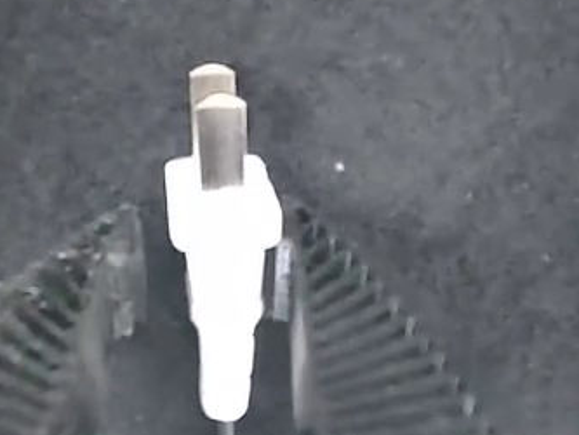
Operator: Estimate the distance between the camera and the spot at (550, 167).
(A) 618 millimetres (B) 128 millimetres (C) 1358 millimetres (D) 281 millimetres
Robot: (B) 128 millimetres
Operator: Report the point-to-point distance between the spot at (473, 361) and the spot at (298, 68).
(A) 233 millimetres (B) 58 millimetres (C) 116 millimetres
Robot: (B) 58 millimetres
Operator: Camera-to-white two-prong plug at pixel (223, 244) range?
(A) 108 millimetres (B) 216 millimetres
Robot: (A) 108 millimetres
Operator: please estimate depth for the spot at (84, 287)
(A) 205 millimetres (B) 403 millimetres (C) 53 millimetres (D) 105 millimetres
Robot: (D) 105 millimetres
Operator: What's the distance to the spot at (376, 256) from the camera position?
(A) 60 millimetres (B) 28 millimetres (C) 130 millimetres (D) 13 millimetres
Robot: (C) 130 millimetres
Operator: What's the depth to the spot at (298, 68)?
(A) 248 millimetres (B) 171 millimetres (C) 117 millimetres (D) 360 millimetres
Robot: (C) 117 millimetres
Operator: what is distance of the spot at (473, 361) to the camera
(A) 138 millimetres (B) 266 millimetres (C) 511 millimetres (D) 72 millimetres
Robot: (A) 138 millimetres
